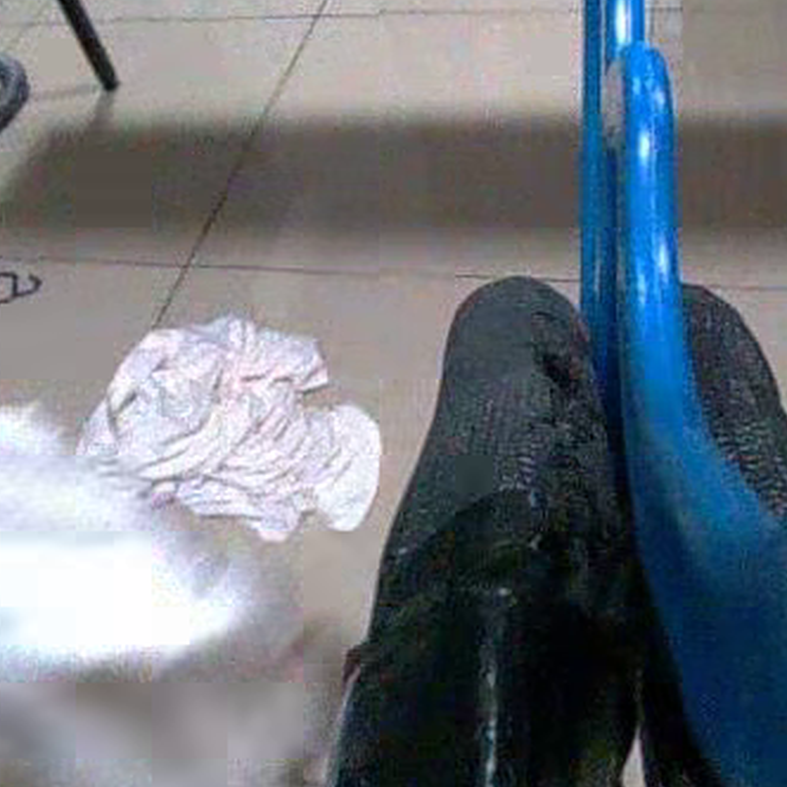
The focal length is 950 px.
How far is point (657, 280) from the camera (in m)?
0.07
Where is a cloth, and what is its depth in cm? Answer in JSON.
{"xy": [207, 418], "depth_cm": 103.6}
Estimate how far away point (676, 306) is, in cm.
7.1
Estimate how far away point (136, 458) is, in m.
1.02
